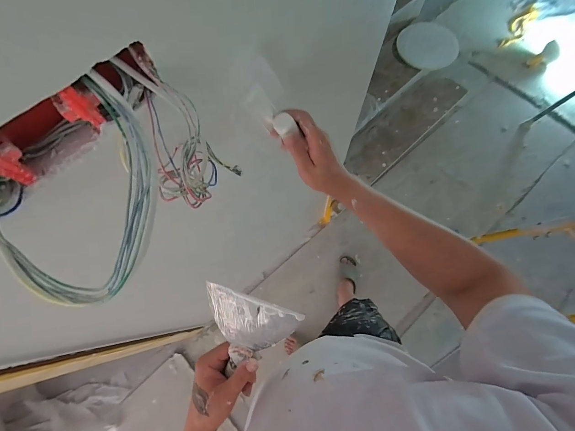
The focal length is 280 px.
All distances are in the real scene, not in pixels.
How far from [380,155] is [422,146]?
1.141ft

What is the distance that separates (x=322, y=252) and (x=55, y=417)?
1.441 m

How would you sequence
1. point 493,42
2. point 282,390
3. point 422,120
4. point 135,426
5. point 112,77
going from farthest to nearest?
point 493,42
point 422,120
point 135,426
point 282,390
point 112,77

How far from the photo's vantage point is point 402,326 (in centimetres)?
141.4

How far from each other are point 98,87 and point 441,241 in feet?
1.409

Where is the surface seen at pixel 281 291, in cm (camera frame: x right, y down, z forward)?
(-2.9, 39.2, 142.7)

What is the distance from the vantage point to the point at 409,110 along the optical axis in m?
1.480

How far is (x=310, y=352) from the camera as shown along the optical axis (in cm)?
40.5

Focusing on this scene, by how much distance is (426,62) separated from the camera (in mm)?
1405

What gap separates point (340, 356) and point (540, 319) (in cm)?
22.7

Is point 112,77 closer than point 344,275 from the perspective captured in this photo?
Yes

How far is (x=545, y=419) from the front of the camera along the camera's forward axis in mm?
179

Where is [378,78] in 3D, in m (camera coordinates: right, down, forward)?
(0.436, -0.656, 1.324)

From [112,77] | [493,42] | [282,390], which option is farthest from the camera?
[493,42]

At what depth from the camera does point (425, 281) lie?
40.0 centimetres

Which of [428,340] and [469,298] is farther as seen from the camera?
[428,340]

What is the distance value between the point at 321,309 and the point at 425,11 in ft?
7.127

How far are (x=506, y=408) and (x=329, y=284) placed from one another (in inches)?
48.27

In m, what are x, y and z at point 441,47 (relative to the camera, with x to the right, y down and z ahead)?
(0.749, -0.820, 1.349)

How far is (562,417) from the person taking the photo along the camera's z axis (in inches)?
7.02

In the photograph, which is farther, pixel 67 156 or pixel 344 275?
pixel 344 275

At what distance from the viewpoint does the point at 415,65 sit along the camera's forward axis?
1429 millimetres

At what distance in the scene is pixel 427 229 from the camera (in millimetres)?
385
